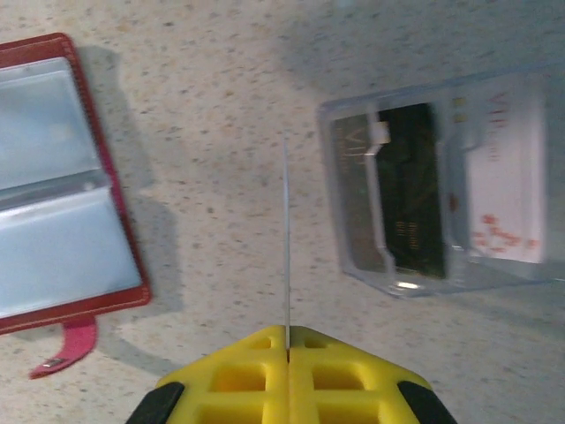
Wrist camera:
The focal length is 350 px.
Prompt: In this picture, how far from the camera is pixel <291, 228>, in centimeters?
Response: 21.4 cm

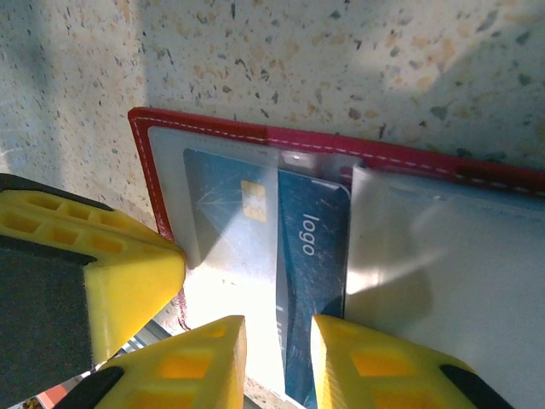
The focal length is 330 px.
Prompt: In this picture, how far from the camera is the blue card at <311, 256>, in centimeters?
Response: 8.7 cm

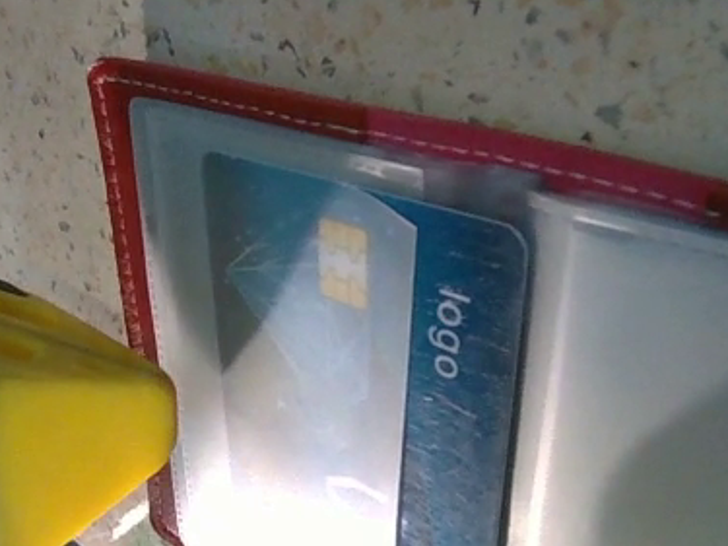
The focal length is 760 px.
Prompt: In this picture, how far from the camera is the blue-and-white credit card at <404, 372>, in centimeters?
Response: 10.5 cm

